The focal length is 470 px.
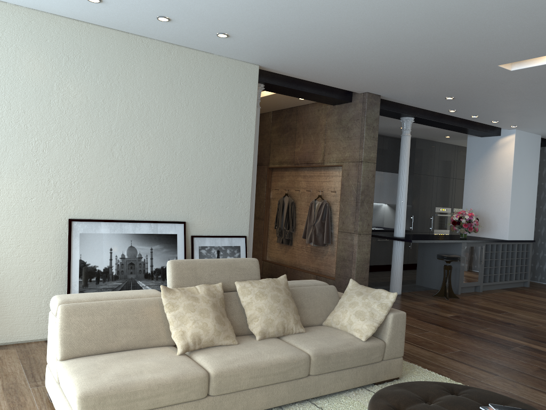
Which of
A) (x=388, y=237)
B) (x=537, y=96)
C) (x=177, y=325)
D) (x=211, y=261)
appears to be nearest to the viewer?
(x=177, y=325)

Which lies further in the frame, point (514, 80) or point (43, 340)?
point (514, 80)

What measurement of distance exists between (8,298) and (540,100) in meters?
6.74

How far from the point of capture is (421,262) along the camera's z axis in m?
8.74

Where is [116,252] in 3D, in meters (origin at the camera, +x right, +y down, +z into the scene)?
(-1.54, 0.47, 4.66)

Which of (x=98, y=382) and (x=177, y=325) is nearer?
(x=98, y=382)

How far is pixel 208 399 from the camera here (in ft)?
9.52

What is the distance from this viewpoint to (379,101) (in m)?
6.70

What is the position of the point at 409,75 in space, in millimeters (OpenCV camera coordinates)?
(1611, -1529, 5591)

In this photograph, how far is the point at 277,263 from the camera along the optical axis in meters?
8.19

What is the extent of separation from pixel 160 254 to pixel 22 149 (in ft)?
5.31

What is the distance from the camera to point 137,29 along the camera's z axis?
458 cm

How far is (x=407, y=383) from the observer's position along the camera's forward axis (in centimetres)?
296

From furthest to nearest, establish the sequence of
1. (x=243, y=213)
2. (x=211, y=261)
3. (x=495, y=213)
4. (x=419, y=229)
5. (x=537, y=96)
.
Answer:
(x=419, y=229), (x=495, y=213), (x=537, y=96), (x=243, y=213), (x=211, y=261)

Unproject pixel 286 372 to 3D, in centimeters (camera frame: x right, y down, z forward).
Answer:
(9, 113, 321)

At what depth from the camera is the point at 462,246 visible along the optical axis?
8.07 metres

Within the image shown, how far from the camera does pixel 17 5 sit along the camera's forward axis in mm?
4141

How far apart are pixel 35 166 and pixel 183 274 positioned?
1.87m

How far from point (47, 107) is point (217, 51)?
6.03ft

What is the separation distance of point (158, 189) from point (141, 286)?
101 cm

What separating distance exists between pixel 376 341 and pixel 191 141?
2815mm

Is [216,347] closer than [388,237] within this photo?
Yes

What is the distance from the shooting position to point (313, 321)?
4.01 metres
